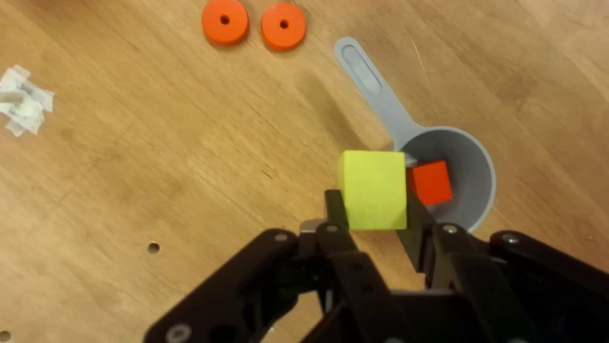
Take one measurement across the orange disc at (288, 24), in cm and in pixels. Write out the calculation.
Actual span ≈ 3.7 cm
Endpoints: (262, 34), (305, 19)
Span in the image = sqrt((305 - 262)^2 + (34 - 19)^2) = 46 px
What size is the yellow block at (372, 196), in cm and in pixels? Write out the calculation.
Actual span ≈ 3.3 cm
Endpoints: (372, 151), (372, 229)
Span in the image = 229 - 151 = 78 px
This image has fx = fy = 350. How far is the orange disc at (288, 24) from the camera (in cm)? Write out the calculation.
Depth = focal length * actual span / span in the image = 350 * 3.7 / 46 = 28.2 cm
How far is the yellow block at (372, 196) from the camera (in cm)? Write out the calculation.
Depth = focal length * actual span / span in the image = 350 * 3.3 / 78 = 14.8 cm
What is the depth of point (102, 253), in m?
0.285
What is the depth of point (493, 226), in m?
0.327
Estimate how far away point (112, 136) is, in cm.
28.0
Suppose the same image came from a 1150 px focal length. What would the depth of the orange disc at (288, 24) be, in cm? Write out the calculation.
Depth = focal length * actual span / span in the image = 1150 * 3.7 / 46 = 92.5 cm
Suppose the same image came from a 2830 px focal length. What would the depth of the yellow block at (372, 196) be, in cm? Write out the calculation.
Depth = focal length * actual span / span in the image = 2830 * 3.3 / 78 = 119.7 cm
